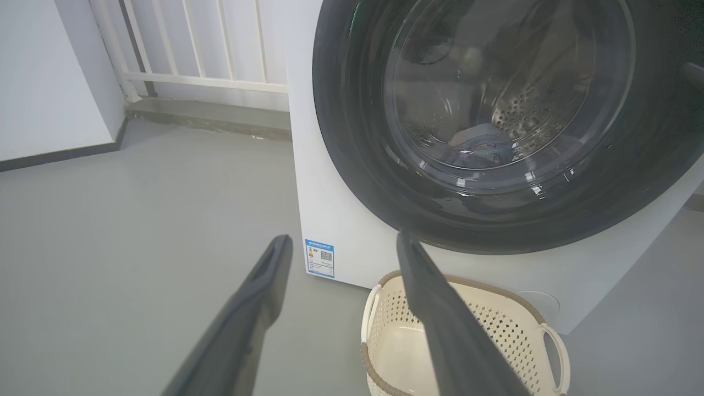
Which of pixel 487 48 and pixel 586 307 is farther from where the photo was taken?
pixel 586 307

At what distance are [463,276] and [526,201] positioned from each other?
0.199 meters

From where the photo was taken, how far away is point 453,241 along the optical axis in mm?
441

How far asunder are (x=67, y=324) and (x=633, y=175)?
1039 mm

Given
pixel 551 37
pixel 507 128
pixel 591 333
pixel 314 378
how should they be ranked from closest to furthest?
pixel 551 37
pixel 507 128
pixel 314 378
pixel 591 333

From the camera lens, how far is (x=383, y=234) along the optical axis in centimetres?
52.3

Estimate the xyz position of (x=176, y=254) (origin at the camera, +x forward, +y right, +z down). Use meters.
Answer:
(0.718, -0.488, 0.118)

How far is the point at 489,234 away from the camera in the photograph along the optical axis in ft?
1.368

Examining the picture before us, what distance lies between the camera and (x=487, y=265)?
498 mm

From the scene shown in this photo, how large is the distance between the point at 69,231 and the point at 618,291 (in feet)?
5.135

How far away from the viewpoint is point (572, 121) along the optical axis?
0.345 metres

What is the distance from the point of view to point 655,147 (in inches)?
11.74

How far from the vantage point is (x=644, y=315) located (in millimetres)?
614

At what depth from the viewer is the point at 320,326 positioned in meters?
0.571

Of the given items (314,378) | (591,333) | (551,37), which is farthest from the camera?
(591,333)

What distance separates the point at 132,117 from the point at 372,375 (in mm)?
1796

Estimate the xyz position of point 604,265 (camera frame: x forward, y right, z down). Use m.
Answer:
(0.436, 0.417, 0.091)

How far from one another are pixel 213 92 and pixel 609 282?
5.497 ft

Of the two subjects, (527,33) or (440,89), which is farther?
(440,89)

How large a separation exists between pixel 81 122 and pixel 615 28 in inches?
63.94

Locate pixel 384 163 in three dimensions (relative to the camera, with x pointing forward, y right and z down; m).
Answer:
(0.420, 0.046, -0.076)

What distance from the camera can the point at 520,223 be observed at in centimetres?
39.7

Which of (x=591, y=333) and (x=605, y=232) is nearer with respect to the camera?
(x=605, y=232)
